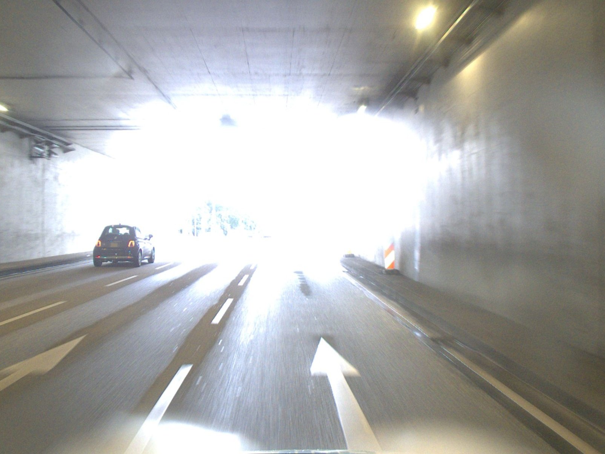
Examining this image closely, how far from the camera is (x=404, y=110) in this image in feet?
55.5

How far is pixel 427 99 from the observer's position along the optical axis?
46.1ft

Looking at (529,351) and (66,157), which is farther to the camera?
(66,157)

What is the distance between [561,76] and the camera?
24.3 feet

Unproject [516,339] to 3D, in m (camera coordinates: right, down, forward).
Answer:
(2.55, 1.27, 7.31)

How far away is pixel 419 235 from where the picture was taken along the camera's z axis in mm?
15357

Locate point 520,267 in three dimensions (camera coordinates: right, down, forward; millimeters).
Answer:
(3134, 555, 8832)

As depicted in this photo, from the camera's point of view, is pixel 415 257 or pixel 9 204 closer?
pixel 415 257

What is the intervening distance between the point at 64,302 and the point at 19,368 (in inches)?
221

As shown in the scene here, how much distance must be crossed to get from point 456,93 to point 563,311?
5.60 meters

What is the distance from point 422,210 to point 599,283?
8247 mm

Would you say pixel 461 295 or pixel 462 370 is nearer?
pixel 462 370

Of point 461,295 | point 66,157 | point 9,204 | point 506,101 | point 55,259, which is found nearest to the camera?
point 506,101

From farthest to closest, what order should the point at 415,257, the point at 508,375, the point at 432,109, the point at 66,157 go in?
the point at 66,157 → the point at 415,257 → the point at 432,109 → the point at 508,375

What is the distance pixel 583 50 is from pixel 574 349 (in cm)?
316

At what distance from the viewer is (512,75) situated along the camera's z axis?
9.01 metres

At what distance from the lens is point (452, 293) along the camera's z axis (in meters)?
11.8

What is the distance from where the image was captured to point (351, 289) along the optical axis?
14.2 metres

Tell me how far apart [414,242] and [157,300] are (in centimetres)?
685

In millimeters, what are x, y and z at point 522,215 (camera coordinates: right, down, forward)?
(3130, -156, 8709)

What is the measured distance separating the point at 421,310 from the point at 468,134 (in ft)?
10.4

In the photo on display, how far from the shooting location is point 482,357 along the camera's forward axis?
7027mm

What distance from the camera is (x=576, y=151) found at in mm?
7095
